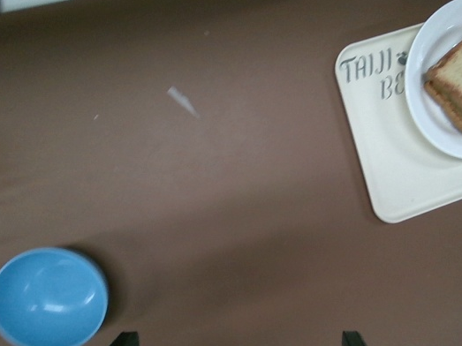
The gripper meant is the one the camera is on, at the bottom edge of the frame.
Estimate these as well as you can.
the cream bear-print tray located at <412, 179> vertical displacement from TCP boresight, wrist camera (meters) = up 0.076
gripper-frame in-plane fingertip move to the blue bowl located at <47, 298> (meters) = left 0.280; down 0.083
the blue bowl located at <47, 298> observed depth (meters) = 0.455
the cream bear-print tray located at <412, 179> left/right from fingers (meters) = right 0.237
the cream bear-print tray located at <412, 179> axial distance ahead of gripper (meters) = 0.362
